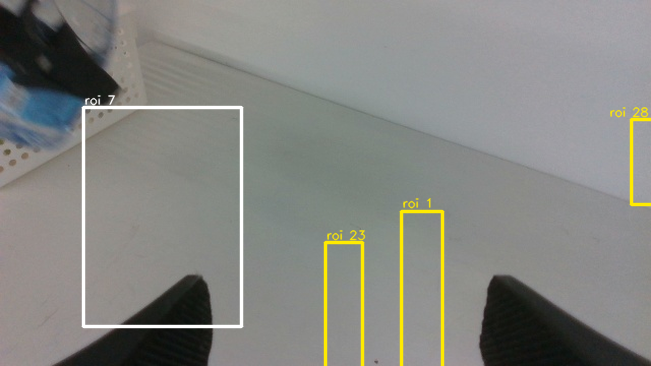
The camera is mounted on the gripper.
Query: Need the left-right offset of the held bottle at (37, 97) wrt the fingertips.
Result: left: 0.21m
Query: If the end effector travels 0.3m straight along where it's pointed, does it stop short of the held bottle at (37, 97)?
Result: no
